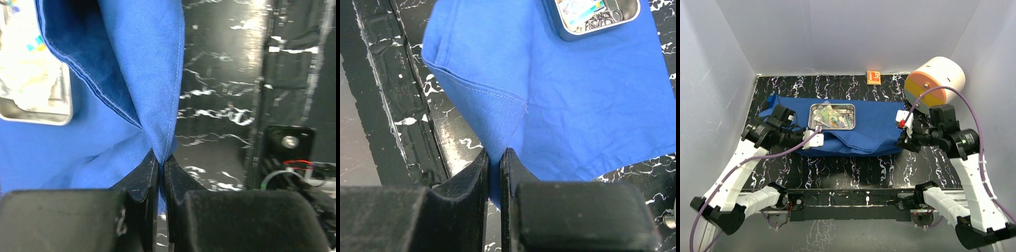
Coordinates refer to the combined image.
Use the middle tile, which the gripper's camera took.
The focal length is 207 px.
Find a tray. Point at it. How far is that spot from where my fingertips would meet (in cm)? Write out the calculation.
Where the fingertips would meet: at (497, 151), depth ~ 14.9 cm
Tray: at (597, 18), depth ~ 42.1 cm
Forward = object depth - fingertip depth = 42.1 - 14.9 = 27.2 cm
Right of the fingertips ~ 19.2 cm
Down from the fingertips ~ -24.2 cm
Straight-line distance = sqrt(forward**2 + right**2 + down**2) = sqrt(27.2**2 + 19.2**2 + (-24.2)**2) = 41.2 cm
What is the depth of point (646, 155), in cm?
41.3
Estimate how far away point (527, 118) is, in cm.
40.1
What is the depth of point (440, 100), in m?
0.397
